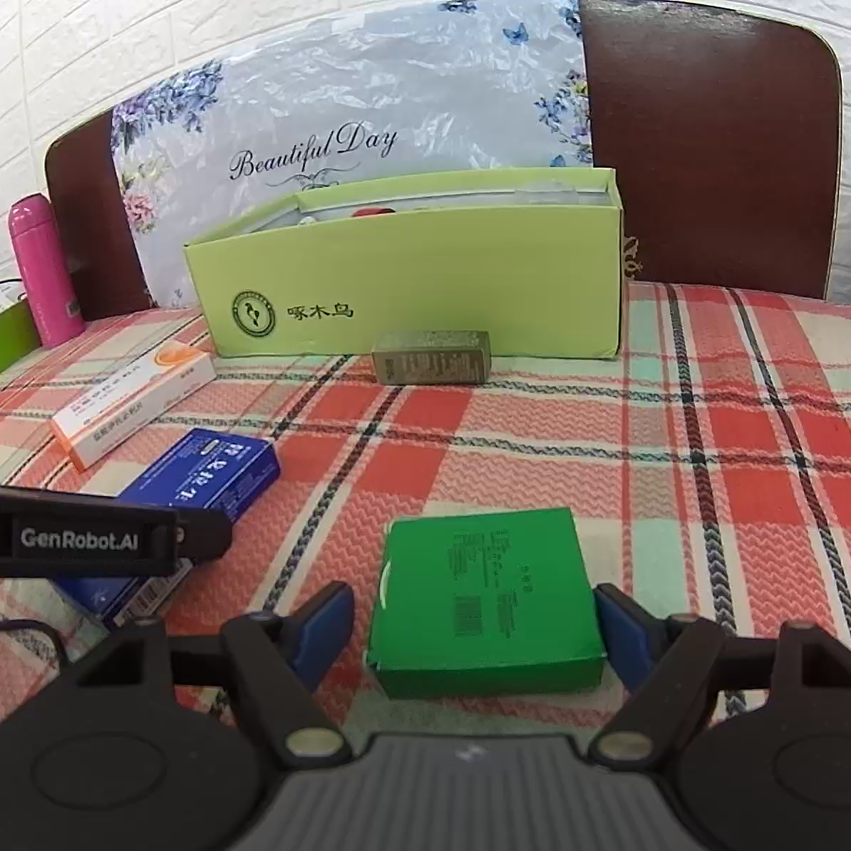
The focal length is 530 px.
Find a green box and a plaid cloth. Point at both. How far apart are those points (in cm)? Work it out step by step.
Green box: pixel (485, 603), depth ≈ 13.2 cm
Plaid cloth: pixel (770, 458), depth ≈ 21.1 cm
Gap across the image ≈ 13.7 cm
Depth gap = 21.1 − 13.2 = 7.9 cm
Straight-line distance = √(gap across the image² + depth gap²) = √(13.7² + 7.9²) = 15.8 cm
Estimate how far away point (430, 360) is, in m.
0.275
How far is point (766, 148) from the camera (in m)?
0.310
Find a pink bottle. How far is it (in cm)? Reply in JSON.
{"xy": [53, 303], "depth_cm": 47.2}
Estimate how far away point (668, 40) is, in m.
0.281
